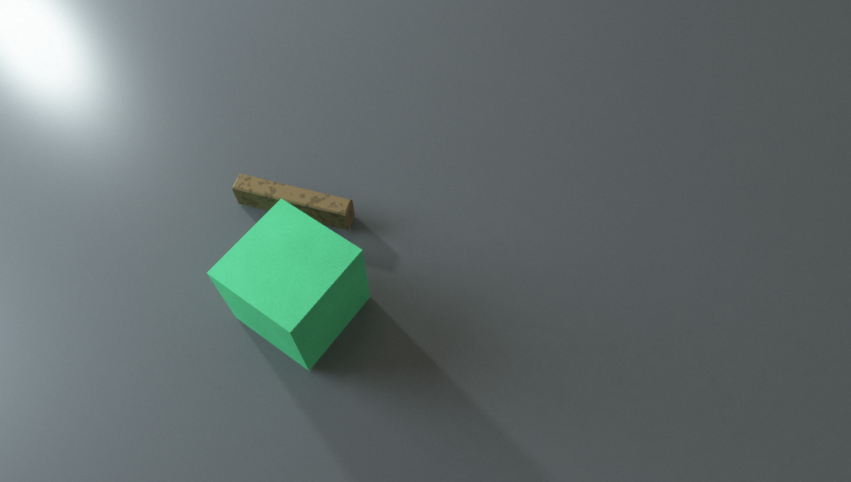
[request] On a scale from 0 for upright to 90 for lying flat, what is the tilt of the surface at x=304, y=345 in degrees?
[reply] 0°
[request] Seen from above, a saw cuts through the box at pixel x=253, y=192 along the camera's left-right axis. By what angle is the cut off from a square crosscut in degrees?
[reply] 75°
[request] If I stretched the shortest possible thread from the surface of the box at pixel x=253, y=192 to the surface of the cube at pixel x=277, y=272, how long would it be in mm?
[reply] 16 mm
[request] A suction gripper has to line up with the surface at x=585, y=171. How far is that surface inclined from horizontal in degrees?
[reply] 0°
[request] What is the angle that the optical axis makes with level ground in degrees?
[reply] 59°
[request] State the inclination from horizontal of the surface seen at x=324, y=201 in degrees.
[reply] 0°
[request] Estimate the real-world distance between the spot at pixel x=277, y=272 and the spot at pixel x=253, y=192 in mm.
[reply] 69 mm
